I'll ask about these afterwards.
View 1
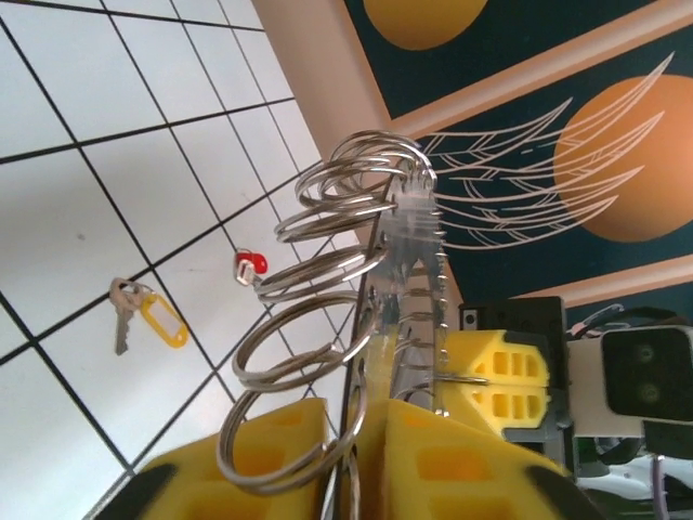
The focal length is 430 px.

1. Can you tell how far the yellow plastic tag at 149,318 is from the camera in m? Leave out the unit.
0.313
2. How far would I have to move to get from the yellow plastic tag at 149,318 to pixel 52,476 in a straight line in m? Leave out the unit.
0.112
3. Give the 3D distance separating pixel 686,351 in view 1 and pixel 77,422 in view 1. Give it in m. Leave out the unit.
0.321
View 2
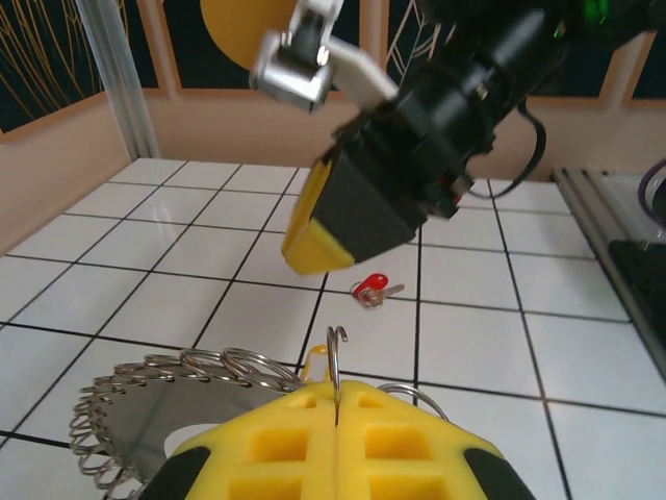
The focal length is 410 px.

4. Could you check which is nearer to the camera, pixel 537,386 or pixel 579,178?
pixel 537,386
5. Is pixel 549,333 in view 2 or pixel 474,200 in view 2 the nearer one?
pixel 549,333 in view 2
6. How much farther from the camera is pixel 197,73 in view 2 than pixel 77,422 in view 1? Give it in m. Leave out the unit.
0.437
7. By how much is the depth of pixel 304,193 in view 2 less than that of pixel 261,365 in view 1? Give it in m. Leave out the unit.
0.154
